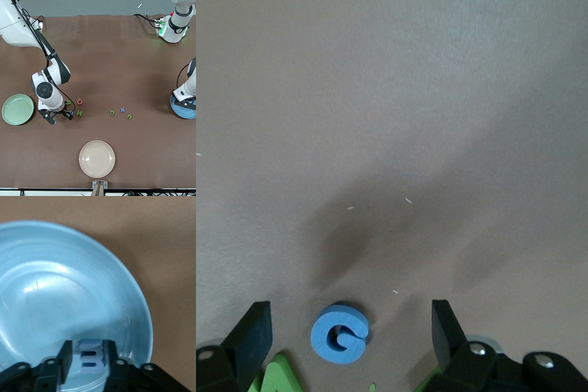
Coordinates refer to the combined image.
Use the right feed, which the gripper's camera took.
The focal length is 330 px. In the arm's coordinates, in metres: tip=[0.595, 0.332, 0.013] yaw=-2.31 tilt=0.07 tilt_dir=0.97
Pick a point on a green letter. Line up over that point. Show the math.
Green letter: pixel (282, 377)
Where the gripper would land: (355, 293)
Error right in the picture ≈ -0.043 m
Error up in the picture ≈ -0.048 m
Picture right, in the arm's axes = (cos(yaw), sin(yaw)) = (cos(-2.31), sin(-2.31)) = (-0.674, -0.739)
Picture up, in the arm's axes = (-sin(yaw), cos(yaw)) = (0.739, -0.674)
Move = error right * picture right + error up * picture up = -0.043 * (-0.674, -0.739) + (-0.048) * (0.739, -0.674) = (-0.006, 0.064) m
Goal = tip + move = (0.595, 0.332) + (-0.006, 0.064) = (0.589, 0.396) m
Distance to move = sqrt((-0.006)^2 + 0.064^2) = 0.064 m
Lined up before moving (within 0.02 m)? 0.064 >= 0.02, so no
